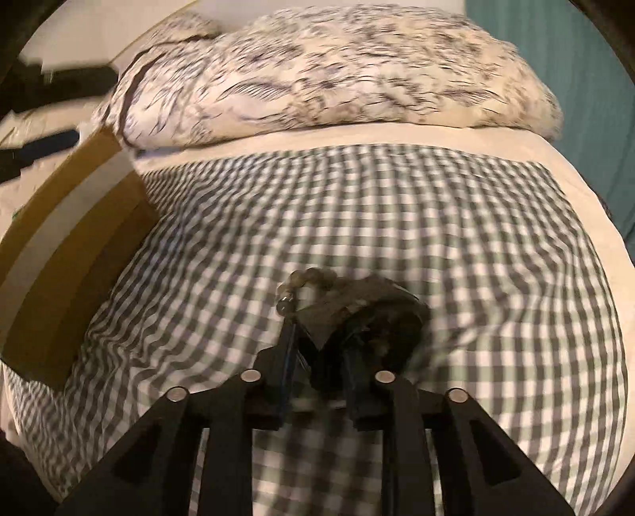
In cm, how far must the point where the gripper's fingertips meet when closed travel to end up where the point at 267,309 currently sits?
5.8

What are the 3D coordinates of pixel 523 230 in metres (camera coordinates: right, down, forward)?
(0.185, -0.033, 0.160)

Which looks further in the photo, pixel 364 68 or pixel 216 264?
pixel 364 68

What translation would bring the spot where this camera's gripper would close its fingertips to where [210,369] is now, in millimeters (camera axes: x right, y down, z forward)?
(-73, 32, 14)

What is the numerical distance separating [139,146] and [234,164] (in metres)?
0.333

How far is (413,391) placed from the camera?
67 mm

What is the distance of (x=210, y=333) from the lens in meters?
0.166

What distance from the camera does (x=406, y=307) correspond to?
0.114m

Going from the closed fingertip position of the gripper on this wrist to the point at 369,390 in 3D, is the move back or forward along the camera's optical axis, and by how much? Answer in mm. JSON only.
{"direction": "back", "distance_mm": 57}

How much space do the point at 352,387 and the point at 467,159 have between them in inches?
10.94

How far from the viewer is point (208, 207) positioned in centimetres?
26.3

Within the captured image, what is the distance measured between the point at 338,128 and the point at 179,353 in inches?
14.72

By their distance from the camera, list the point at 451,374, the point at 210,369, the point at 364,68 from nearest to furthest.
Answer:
the point at 451,374, the point at 210,369, the point at 364,68

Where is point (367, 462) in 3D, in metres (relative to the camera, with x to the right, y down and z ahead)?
(0.027, 0.104, 0.098)

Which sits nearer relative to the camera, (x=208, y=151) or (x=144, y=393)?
(x=144, y=393)

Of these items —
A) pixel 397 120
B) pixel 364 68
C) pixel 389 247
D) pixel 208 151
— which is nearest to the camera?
pixel 389 247

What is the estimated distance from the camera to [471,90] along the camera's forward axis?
26.8 centimetres

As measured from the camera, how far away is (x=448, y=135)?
0.975 ft

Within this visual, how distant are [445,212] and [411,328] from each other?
0.413 feet

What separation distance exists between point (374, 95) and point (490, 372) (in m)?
0.377

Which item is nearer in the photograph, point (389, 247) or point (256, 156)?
point (389, 247)

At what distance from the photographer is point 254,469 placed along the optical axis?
10.1cm

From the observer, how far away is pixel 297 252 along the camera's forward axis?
20.1cm

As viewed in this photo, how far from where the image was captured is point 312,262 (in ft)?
0.633

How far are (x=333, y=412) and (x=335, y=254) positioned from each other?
11.8 centimetres

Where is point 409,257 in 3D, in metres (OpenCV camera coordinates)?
(0.071, -0.008, 0.179)

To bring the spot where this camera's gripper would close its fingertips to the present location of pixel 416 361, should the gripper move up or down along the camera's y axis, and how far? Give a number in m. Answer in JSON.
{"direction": "down", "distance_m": 0.019}
